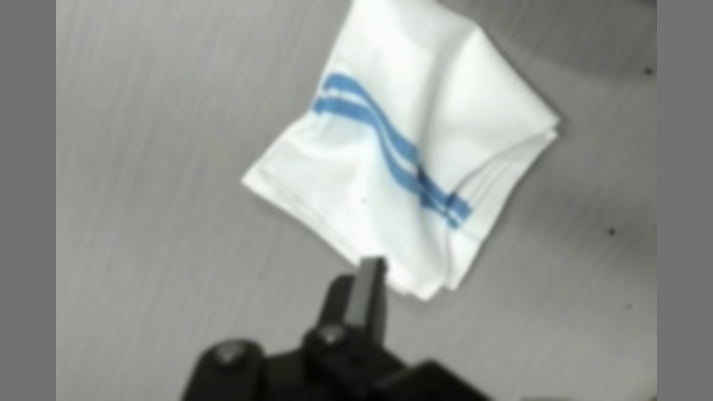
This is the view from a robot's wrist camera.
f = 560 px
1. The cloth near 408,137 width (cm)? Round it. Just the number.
14
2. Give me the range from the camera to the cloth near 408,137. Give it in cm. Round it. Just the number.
32
